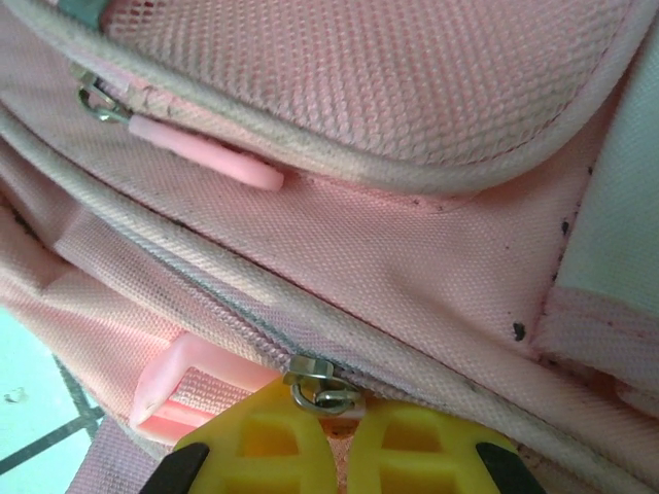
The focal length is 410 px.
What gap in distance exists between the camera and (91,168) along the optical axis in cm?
7.7

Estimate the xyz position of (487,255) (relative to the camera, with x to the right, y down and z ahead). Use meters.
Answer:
(0.031, 0.001, 0.079)

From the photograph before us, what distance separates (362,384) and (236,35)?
68 millimetres

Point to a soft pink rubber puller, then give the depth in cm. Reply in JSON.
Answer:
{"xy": [206, 152], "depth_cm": 7.5}

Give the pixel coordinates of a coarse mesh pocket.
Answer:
(360, 62)

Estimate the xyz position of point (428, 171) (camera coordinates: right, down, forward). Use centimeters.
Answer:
(1.8, -1.4, 7.1)

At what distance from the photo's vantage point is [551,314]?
0.252ft

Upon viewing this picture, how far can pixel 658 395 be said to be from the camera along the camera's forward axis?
0.230 ft

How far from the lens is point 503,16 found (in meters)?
0.081

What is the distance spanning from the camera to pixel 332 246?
0.248ft

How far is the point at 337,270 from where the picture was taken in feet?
0.239

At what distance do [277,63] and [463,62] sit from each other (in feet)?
0.116

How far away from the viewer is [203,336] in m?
0.078

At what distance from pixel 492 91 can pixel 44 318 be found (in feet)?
0.342

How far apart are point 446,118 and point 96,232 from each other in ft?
0.239

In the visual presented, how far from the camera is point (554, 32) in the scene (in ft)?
0.261
